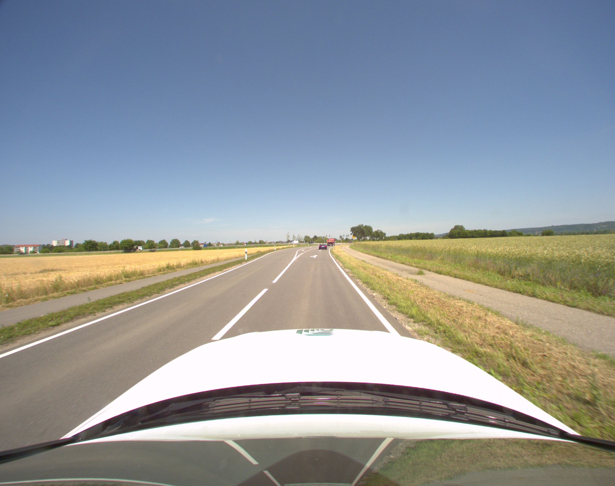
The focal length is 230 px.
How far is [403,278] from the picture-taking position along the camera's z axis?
32.3 ft

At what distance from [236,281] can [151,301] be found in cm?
326

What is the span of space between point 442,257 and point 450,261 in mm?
2152

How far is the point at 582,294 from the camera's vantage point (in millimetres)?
6654

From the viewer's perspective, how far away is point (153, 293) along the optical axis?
7.22m

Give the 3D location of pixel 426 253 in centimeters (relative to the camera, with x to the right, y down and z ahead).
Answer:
(912, 90, 1827)

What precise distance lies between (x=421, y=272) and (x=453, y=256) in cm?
460

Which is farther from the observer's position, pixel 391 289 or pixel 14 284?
pixel 14 284

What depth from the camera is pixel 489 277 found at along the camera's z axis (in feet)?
31.0

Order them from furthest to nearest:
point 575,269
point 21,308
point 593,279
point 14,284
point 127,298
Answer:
point 14,284 > point 21,308 > point 575,269 > point 593,279 > point 127,298

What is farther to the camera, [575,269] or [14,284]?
[14,284]

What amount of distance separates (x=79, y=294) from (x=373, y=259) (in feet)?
65.1

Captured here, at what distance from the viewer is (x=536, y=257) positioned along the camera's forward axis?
976 centimetres

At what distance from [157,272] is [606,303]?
24.3 metres

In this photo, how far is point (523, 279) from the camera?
9203 millimetres

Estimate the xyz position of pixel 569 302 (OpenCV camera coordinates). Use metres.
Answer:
(6.89, 1.59, 6.14)

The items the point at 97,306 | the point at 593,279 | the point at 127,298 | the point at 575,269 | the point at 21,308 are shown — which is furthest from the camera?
the point at 21,308

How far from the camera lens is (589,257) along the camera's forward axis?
755 centimetres

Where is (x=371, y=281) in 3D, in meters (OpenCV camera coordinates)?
(2.20, 1.45, 8.53)

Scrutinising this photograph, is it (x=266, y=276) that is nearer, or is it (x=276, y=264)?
(x=266, y=276)

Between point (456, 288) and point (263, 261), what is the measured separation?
14.2m

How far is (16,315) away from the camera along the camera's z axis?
7.40 meters

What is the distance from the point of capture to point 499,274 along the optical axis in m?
9.68
